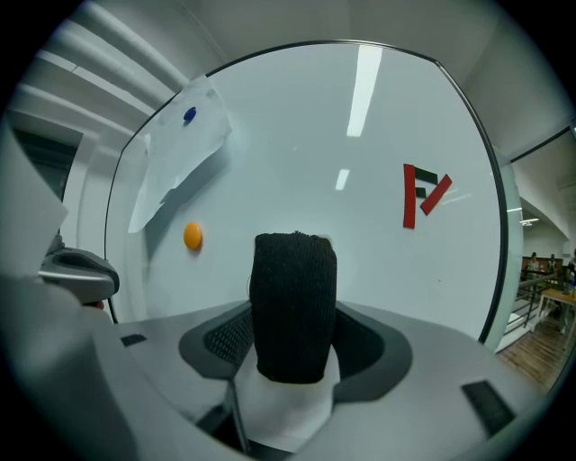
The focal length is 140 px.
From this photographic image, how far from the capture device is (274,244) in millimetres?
84

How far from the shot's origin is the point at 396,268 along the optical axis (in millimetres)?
90

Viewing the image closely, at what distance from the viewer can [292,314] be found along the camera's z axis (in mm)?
73

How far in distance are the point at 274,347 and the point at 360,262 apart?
88 mm

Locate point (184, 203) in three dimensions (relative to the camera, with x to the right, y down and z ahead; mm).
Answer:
(-139, -38, 151)

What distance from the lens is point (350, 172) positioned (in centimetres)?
10.3

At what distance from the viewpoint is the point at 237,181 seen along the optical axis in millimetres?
130

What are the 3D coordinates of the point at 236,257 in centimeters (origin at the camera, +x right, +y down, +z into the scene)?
(-5.1, 2.5, 12.5)

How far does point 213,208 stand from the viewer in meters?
0.136

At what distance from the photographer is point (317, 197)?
109 millimetres

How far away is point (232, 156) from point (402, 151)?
0.172 metres

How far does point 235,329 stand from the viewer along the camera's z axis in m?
0.063

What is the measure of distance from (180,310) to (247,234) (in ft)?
0.522

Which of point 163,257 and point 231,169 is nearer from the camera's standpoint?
point 231,169

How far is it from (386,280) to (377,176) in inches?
3.37

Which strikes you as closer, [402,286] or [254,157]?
[402,286]

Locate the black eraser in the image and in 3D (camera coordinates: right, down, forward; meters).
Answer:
(292,306), at (0.002, 0.043, 0.073)

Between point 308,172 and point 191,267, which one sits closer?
point 308,172
